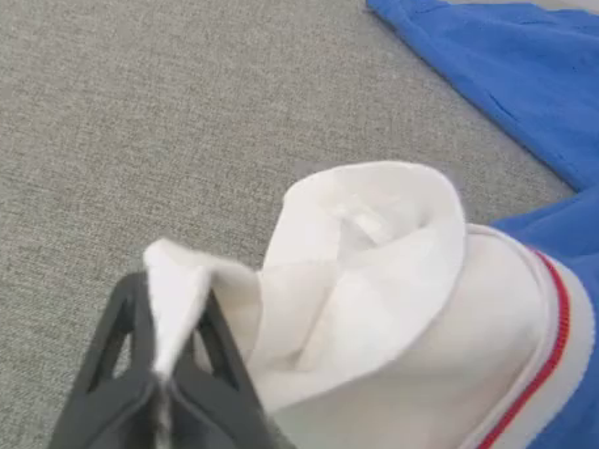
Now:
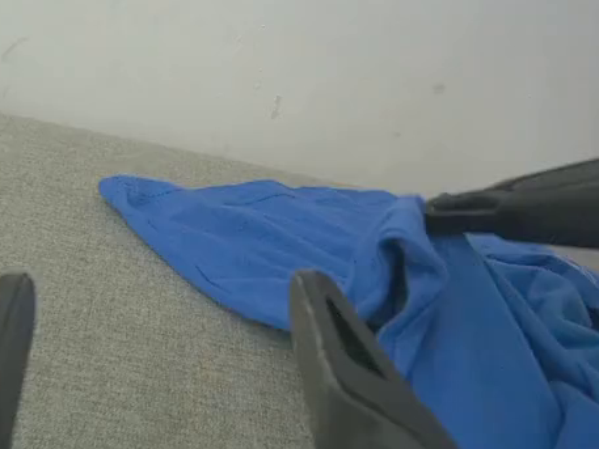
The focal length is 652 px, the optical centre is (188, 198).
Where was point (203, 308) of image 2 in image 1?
[495, 136]
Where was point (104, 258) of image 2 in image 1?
[391, 77]
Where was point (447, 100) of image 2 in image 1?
out of view
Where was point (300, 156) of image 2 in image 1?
out of view
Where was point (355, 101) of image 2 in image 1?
out of view
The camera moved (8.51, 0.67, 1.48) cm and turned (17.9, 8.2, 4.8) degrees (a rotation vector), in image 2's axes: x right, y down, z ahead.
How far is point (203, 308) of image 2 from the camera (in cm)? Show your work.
Match in image 1: (495, 136)
Lens distortion: small
Corrected for the turn = (495, 136) rotated by (-17.9, -8.2, -4.8) degrees = (393, 319)
Disparity in x = 393 - 203 = 190 px
Pixels from centre = 393 - 188 = 205 px
Depth = (focal length * move right - pixels from centre * move ahead) / disparity = (652 * 8.51 - 205 * 1.48) / 190 = (5548.52 - 303.4) / 190 = 5245.12 / 190 = 27.6 cm
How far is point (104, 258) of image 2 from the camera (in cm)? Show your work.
Match in image 1: (391, 77)
Lens distortion: small
Corrected for the turn = (391, 77) rotated by (-17.9, -8.2, -4.8) degrees = (288, 271)
Disparity in x = 288 - 104 = 184 px
Pixels from centre = 288 - 188 = 100 px
Depth = (focal length * move right - pixels from centre * move ahead) / disparity = (652 * 8.51 - 100 * 1.48) / 184 = (5548.52 - 148) / 184 = 5400.52 / 184 = 29.4 cm
